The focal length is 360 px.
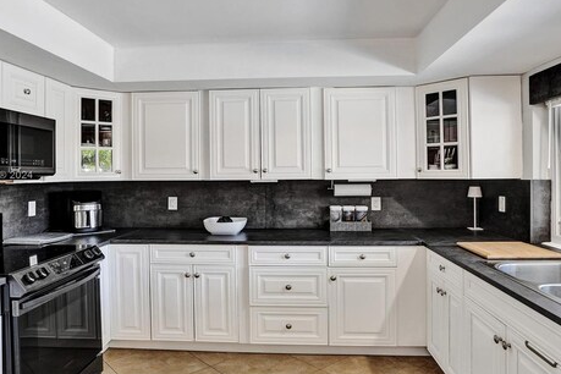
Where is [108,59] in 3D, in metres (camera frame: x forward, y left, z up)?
(2.65, 1.31, 0.97)

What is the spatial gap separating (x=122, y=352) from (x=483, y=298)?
2522 millimetres

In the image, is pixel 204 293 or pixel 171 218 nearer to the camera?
pixel 204 293

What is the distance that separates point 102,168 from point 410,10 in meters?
2.55

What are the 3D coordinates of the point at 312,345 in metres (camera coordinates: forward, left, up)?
(2.73, -0.23, -1.17)

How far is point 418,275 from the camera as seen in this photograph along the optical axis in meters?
2.66

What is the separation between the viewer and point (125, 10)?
212 cm

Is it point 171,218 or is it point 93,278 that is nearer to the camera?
point 93,278

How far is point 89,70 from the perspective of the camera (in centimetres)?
243

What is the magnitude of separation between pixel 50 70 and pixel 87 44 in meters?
0.30

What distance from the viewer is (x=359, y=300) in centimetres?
268

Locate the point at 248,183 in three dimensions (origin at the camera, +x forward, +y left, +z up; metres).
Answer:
(3.28, 0.29, 0.03)

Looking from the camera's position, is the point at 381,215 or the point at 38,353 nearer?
the point at 38,353

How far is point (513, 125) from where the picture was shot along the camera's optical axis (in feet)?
8.68

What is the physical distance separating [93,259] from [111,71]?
1.42 meters

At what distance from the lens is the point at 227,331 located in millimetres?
2733

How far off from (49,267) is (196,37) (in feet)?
5.81

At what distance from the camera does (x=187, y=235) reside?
293 cm

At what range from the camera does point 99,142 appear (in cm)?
293

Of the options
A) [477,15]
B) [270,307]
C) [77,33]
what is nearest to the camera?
[477,15]

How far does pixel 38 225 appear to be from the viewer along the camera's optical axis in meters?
2.88

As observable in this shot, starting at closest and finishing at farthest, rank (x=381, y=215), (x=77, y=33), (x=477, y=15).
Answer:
(x=477, y=15) < (x=77, y=33) < (x=381, y=215)

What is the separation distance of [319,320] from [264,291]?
456mm
